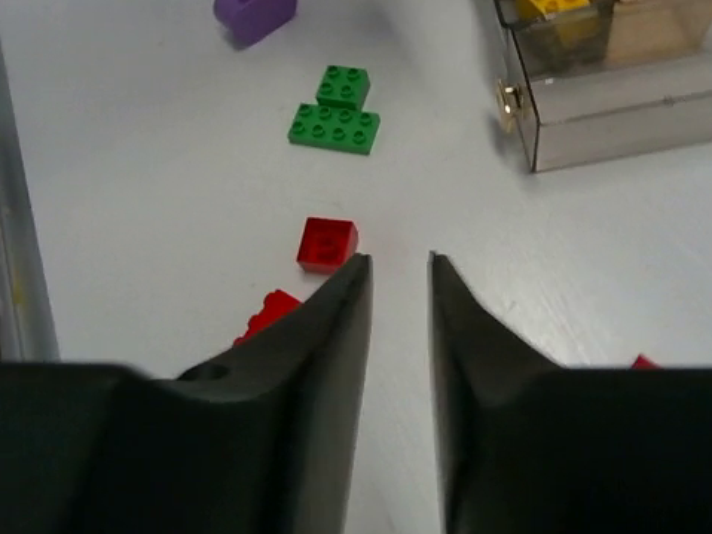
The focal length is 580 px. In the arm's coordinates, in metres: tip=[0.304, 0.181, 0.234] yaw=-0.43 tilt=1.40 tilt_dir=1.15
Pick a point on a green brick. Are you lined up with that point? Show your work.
Green brick: at (326, 128)
Going straight down, the gripper lands at: (442, 417)
Gap right in the image ≈ -0.084 m
Gap up in the image ≈ 0.203 m
Image right, in the arm's axes = (cos(yaw), sin(yaw)) = (cos(-0.43), sin(-0.43)) = (0.909, -0.417)
Image up, in the arm's axes = (-sin(yaw), cos(yaw)) = (0.417, 0.909)
Move = gap right * image right + gap up * image up = -0.084 * (0.909, -0.417) + 0.203 * (0.417, 0.909) = (0.008, 0.220) m
Goal = tip + move = (0.304, 0.181) + (0.008, 0.220) = (0.312, 0.401) m
Length of the move = sqrt(0.008^2 + 0.220^2) = 0.220 m
Lined up (within 0.02 m)? 0.220 >= 0.02, so no
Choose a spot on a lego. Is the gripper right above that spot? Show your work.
Lego: at (256, 3)
Going straight down, the gripper lands at: (442, 417)
Gap right in the image ≈ -0.145 m
Gap up in the image ≈ 0.311 m
Image right, in the arm's axes = (cos(yaw), sin(yaw)) = (cos(-0.43), sin(-0.43)) = (0.909, -0.417)
Image up, in the arm's axes = (-sin(yaw), cos(yaw)) = (0.417, 0.909)
Move = gap right * image right + gap up * image up = -0.145 * (0.909, -0.417) + 0.311 * (0.417, 0.909) = (-0.002, 0.343) m
Goal = tip + move = (0.304, 0.181) + (-0.002, 0.343) = (0.302, 0.524) m
Length of the move = sqrt((-0.002)^2 + 0.343^2) = 0.343 m
Lined up (within 0.02 m)? 0.343 >= 0.02, so no
